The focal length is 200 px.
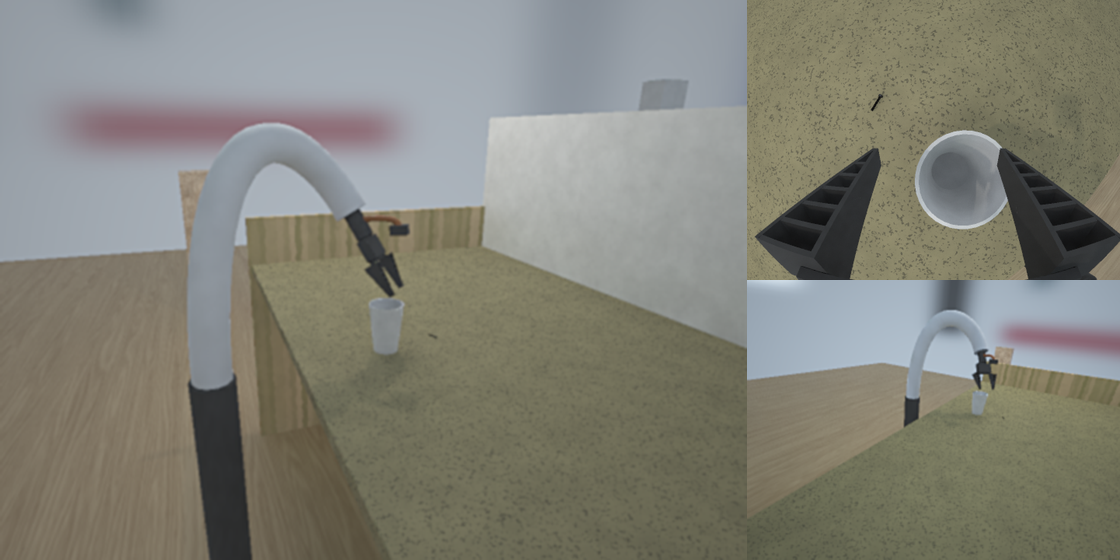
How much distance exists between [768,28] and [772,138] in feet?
0.833

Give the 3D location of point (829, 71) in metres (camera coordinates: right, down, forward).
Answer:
(-0.163, -0.105, 0.265)

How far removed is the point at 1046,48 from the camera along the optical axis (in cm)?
28.0

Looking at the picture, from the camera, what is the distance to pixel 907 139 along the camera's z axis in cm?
26.0

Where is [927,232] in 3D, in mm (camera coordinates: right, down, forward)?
(-9, 127, 250)

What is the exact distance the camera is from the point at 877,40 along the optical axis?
10.69 inches

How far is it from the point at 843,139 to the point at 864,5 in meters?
0.236

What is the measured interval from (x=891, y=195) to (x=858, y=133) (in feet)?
0.314

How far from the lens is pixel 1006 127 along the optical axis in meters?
0.266

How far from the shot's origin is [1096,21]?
29.7 cm

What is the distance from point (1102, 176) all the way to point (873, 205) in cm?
39.4

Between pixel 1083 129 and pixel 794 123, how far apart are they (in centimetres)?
47.7

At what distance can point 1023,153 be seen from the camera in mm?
263

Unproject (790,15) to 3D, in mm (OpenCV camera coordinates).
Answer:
(-299, -257, 274)

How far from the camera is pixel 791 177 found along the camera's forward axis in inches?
9.84

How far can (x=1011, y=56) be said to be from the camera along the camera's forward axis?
0.276 metres

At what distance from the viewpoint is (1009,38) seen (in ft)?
0.915

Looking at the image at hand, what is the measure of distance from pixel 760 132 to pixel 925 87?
0.982ft
